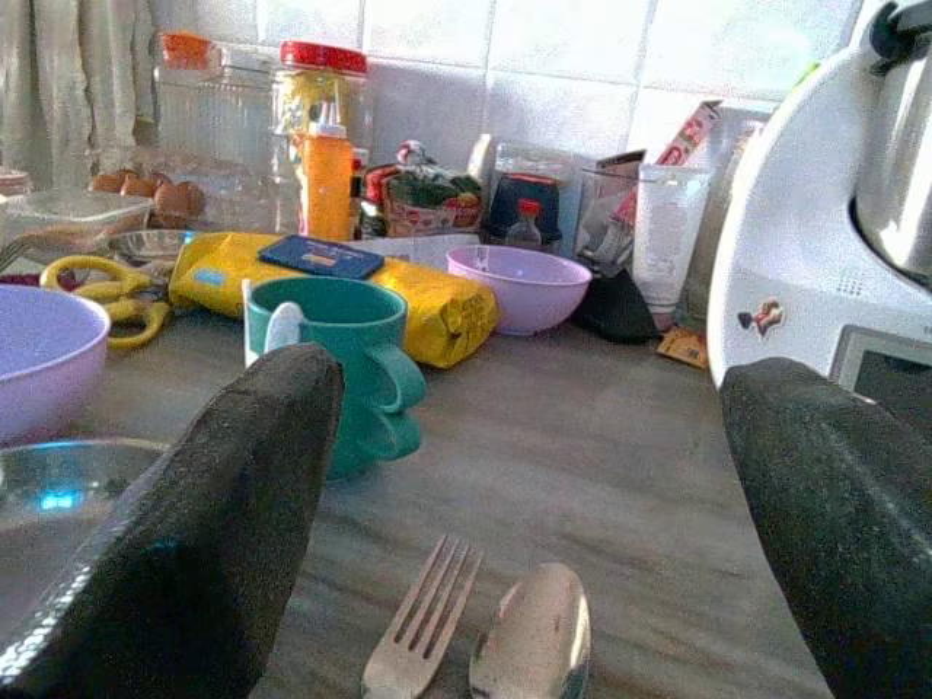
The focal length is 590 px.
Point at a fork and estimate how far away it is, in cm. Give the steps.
Pixel: (424, 625)
Opposite edges: (398, 611), (450, 641)
Size in pixels = sqrt((450 - 398)^2 + (641 - 611)^2) = 60 px
Real size ≈ 2.4 cm
Distance from the camera = focal length * real size / size in pixels = 590 * 2.4 / 60 = 23.6 cm
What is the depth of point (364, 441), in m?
0.296
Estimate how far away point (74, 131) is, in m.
0.925
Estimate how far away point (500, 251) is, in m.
0.633
